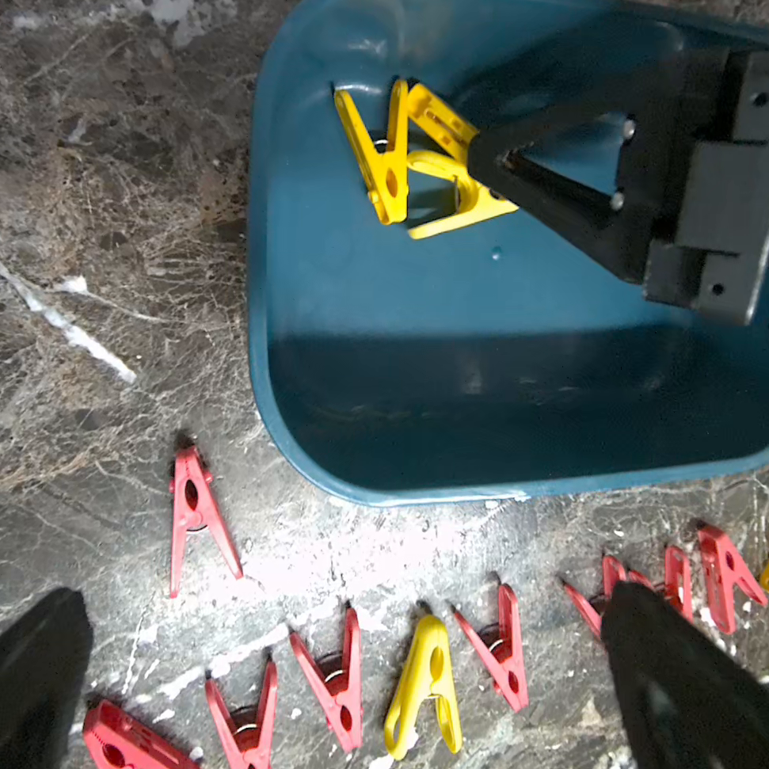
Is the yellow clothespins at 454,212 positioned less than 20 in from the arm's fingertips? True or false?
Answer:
true
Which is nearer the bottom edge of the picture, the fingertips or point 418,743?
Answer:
point 418,743
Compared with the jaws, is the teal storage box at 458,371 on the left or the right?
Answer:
right
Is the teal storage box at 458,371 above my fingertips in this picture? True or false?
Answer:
true
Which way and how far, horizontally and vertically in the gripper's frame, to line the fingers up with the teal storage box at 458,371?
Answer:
2.2 in right; 2.0 in down
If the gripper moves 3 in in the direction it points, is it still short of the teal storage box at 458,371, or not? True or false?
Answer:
true
